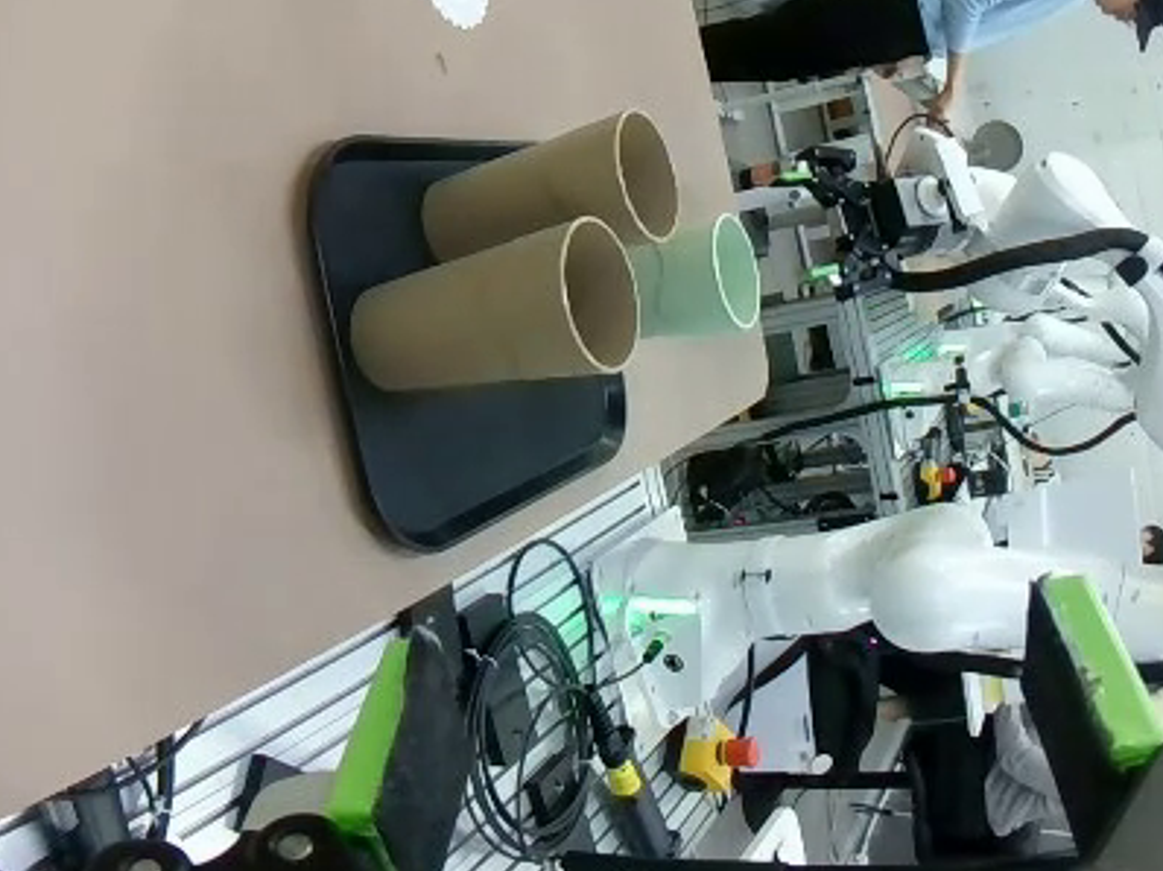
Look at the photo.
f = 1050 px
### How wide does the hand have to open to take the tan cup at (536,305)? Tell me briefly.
73mm wide.

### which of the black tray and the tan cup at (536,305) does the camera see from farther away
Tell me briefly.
The black tray is the farther one.

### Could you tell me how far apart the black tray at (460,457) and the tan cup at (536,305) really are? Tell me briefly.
It comes to 190mm.

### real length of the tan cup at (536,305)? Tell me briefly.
173mm, roughly.

